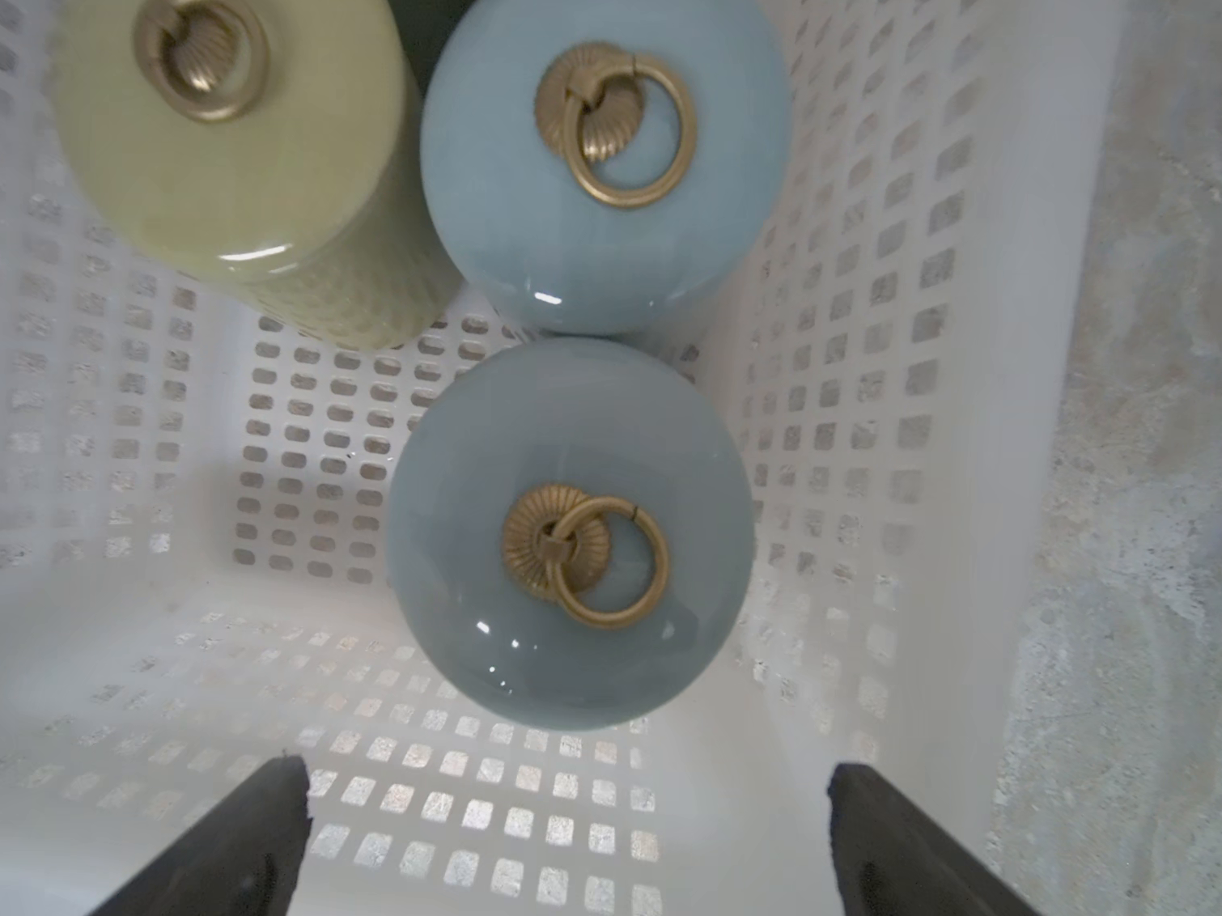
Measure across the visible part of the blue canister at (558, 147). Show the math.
Physical size: about 7.9 cm
Edge pixels: (421, 147), (787, 147)
Size in the image = 787 - 421 = 366 px
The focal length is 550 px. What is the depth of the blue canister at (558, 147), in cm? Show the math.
Depth = focal length * physical size / size in the image = 550 * 7.9 / 366 = 11.9 cm
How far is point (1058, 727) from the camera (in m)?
0.199
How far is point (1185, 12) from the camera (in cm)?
19.4
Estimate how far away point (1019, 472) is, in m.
0.095
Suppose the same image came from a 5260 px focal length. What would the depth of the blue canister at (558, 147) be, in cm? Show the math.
Depth = focal length * physical size / size in the image = 5260 * 7.9 / 366 = 113.5 cm
